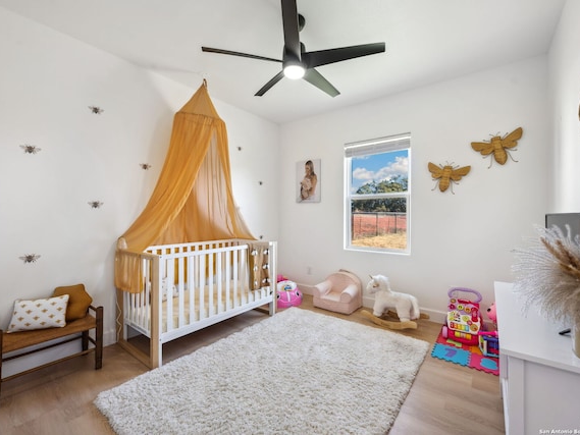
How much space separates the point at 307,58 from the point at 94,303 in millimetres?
2721

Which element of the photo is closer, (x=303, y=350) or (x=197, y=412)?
(x=197, y=412)

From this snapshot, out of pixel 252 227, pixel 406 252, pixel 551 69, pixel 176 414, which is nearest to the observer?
pixel 176 414

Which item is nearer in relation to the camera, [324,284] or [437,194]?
[437,194]

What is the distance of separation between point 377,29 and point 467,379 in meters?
2.72

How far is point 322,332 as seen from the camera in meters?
2.52

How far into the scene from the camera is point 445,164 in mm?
2712

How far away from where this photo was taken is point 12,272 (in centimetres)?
197

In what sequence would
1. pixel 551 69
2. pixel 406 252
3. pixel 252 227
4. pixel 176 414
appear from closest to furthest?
pixel 176 414 → pixel 551 69 → pixel 406 252 → pixel 252 227

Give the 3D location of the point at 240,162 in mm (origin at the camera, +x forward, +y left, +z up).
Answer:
(3617, 689, 769)

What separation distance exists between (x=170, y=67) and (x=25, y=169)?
1514mm

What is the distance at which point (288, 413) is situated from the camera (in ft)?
4.98

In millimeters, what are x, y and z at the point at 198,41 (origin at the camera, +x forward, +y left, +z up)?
(2190, 766, 1485)

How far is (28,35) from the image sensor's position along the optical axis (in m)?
2.01

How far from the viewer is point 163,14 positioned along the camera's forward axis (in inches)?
75.5

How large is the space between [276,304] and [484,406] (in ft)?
7.26

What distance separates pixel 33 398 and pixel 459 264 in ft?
12.0

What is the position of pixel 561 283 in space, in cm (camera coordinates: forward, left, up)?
(75, -84, -20)

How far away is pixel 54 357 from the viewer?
214cm

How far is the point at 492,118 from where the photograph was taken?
8.07 ft

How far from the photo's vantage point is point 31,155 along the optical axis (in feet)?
6.69

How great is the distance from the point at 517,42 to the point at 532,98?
0.53 metres

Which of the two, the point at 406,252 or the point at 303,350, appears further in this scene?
the point at 406,252
